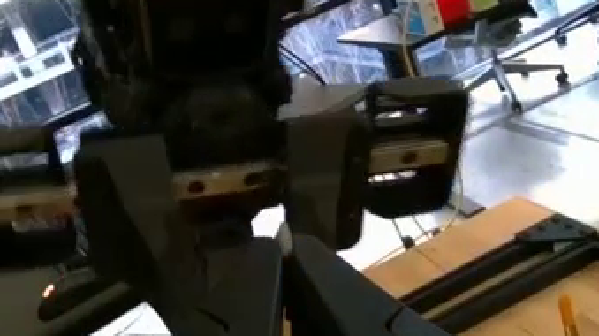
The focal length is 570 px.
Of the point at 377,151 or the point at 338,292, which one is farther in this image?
the point at 377,151

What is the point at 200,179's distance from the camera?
19.8 centimetres

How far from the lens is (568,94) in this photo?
3.38 m

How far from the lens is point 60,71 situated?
3.29 metres

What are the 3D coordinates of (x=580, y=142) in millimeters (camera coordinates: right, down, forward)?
(1292, -120, 2813)

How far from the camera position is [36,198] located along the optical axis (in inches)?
7.59

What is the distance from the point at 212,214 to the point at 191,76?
5.1 centimetres

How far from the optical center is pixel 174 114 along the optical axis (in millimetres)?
201

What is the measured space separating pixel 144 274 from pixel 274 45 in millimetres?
93

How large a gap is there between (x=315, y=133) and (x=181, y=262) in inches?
2.39

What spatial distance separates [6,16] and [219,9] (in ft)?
11.39

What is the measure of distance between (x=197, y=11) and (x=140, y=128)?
43mm

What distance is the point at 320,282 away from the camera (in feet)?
0.27

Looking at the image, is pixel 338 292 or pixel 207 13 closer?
pixel 338 292

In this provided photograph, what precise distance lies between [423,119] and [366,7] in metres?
3.61

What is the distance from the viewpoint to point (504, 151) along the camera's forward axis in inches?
118.23

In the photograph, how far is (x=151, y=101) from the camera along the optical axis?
202 mm

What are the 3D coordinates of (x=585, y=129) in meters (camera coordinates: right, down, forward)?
(1.355, -0.183, 2.897)

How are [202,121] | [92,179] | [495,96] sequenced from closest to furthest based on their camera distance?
1. [92,179]
2. [202,121]
3. [495,96]

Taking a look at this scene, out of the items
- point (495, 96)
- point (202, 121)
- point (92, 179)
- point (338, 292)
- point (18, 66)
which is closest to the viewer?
point (338, 292)

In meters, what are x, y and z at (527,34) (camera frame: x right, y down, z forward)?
(1.413, -0.838, 3.747)

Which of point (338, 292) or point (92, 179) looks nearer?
point (338, 292)

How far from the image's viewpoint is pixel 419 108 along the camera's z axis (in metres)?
0.22
